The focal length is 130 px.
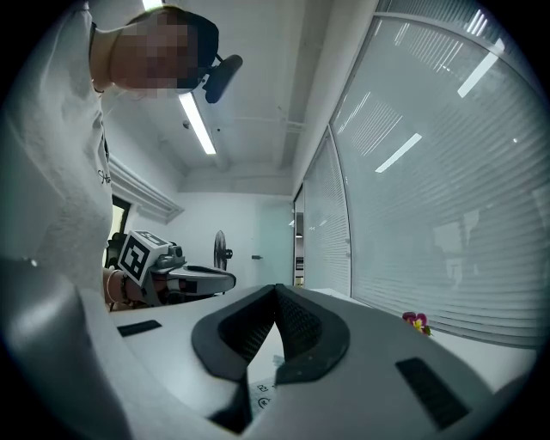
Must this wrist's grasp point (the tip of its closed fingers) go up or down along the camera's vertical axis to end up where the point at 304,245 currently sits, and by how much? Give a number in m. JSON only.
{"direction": "down", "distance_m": 0.299}

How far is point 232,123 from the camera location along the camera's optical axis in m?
2.116

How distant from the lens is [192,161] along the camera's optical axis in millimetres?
2994

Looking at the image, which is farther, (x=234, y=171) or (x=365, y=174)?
(x=234, y=171)

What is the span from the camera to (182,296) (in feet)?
0.543

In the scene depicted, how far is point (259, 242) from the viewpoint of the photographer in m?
2.772

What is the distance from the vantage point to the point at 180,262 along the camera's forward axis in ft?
0.673

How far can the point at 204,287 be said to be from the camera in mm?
169

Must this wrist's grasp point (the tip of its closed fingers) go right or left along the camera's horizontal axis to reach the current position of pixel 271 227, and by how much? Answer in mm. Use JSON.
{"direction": "left", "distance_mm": 110}

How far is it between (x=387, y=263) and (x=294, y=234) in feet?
7.817

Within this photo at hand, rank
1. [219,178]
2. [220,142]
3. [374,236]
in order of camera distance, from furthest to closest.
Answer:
[219,178]
[220,142]
[374,236]

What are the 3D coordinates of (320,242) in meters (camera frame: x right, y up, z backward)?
(0.473, -0.223, -1.330)

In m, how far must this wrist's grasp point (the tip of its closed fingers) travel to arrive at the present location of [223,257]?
2.162

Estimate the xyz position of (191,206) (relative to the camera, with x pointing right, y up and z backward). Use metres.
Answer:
(-2.153, 0.384, -2.937)

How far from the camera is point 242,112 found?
191.0 centimetres

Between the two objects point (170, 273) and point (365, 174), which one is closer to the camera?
point (170, 273)

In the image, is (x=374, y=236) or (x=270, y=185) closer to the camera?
(x=374, y=236)

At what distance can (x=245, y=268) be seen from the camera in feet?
8.564

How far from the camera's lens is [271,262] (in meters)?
2.675

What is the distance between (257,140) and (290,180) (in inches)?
49.80

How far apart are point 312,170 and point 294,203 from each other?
132.1 cm

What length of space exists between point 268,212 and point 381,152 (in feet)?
8.402

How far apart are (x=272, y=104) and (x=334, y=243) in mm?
2407

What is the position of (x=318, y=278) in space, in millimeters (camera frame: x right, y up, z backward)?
(452, -615, -1300)

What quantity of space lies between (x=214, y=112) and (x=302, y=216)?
2803 mm

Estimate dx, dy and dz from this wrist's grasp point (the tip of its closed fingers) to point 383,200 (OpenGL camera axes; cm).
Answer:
(53.9, 15.8, -42.7)

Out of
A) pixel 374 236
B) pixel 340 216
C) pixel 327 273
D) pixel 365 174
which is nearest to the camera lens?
pixel 374 236
